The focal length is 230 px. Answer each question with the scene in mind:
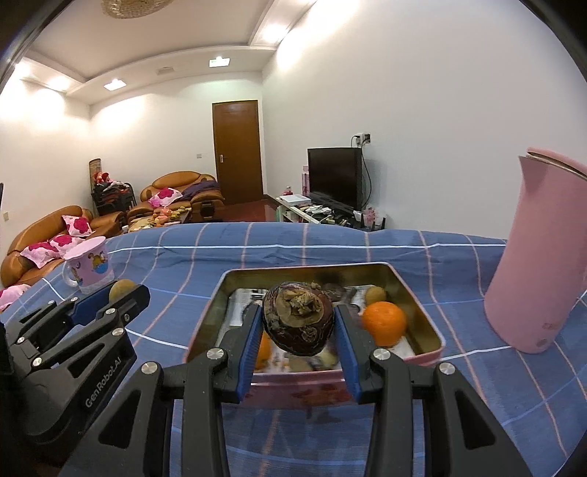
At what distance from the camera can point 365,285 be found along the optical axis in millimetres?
278

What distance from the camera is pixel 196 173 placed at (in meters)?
3.515

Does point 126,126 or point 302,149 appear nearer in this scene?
point 302,149

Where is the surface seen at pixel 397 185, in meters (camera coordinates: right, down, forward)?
(0.647, -0.423, 1.283)

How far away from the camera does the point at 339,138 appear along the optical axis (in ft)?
5.756

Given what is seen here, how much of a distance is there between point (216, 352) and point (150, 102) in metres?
4.808

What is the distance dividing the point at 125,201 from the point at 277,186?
2.703m

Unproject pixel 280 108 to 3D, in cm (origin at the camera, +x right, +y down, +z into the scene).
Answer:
(-22.8, -216.4, 287.6)

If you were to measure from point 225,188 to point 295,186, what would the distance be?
1797 mm

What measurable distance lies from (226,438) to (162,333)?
0.502 feet

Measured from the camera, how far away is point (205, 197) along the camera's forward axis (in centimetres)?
302.3

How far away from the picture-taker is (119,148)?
2922 mm

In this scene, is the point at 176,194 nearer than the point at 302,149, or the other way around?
the point at 302,149

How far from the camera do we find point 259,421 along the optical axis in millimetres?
136

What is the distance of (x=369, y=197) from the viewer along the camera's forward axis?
1.569 meters

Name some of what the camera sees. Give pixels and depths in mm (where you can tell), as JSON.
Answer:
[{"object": "tin", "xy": [305, 273], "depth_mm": 268}, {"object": "tall pink jug", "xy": [539, 257]}, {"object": "dark wrinkled mangosteen", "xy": [298, 323], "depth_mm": 103}]

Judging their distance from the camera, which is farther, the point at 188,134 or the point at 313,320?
the point at 188,134

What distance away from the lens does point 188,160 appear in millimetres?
3596
